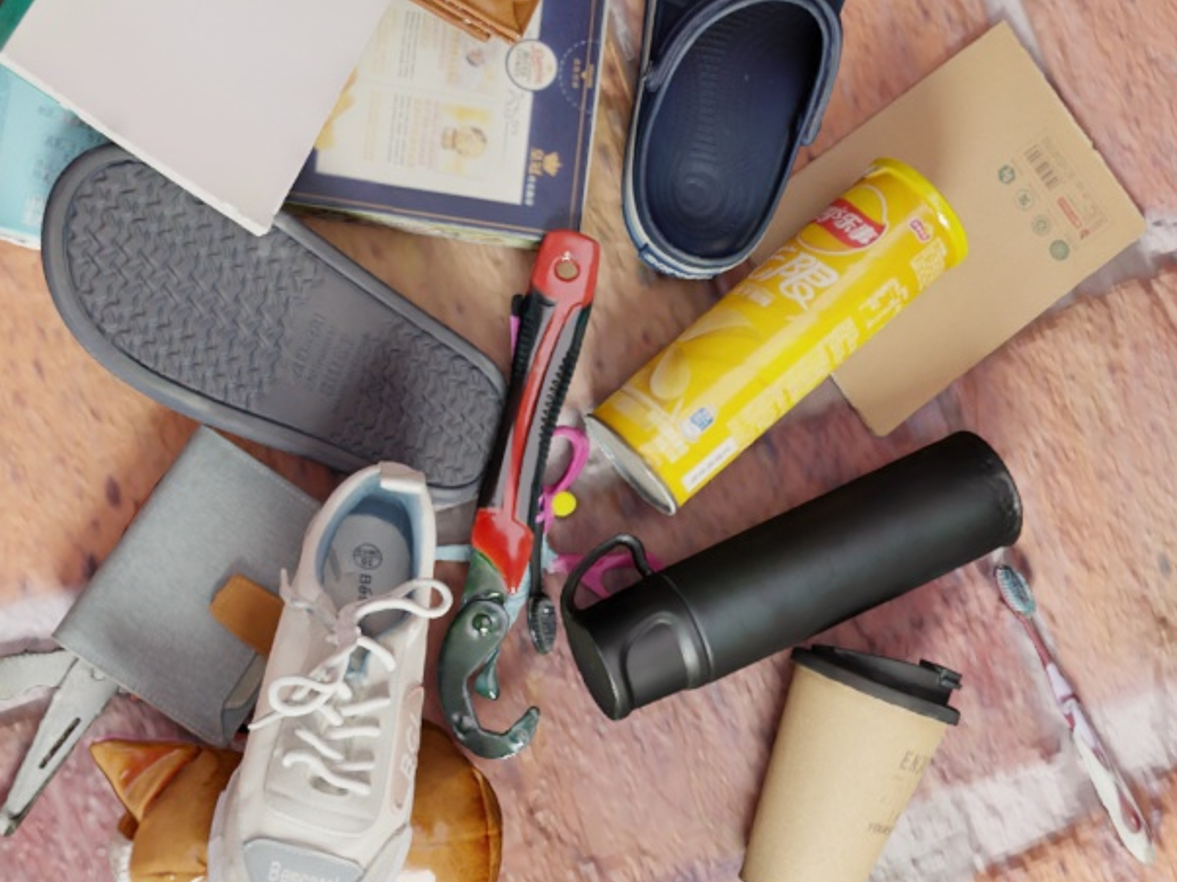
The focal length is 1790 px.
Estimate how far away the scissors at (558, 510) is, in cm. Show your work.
Edge pixels: (586, 415), (440, 564)
Actual size across the view ≈ 11.0 cm
Size in pixels = sqrt((586 - 440)^2 + (564 - 415)^2) = 209 px
Depth = focal length * actual size / size in pixels = 1790 * 11.0 / 209 = 94.2 cm
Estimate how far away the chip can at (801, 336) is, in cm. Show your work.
Edge pixels: (622, 477), (943, 196)
Actual size across the view ≈ 22.4 cm
Size in pixels = sqrt((943 - 622)^2 + (477 - 196)^2) = 427 px
Depth = focal length * actual size / size in pixels = 1790 * 22.4 / 427 = 93.9 cm
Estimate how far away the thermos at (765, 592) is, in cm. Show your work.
Edge pixels: (569, 648), (1010, 470)
Actual size across the view ≈ 25.0 cm
Size in pixels = sqrt((1010 - 569)^2 + (648 - 470)^2) = 476 px
Depth = focal length * actual size / size in pixels = 1790 * 25.0 / 476 = 94.0 cm
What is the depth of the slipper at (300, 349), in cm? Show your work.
Edge pixels: (41, 237), (497, 422)
Actual size across the view ≈ 24.5 cm
Size in pixels = sqrt((497 - 41)^2 + (422 - 237)^2) = 492 px
Depth = focal length * actual size / size in pixels = 1790 * 24.5 / 492 = 89.1 cm
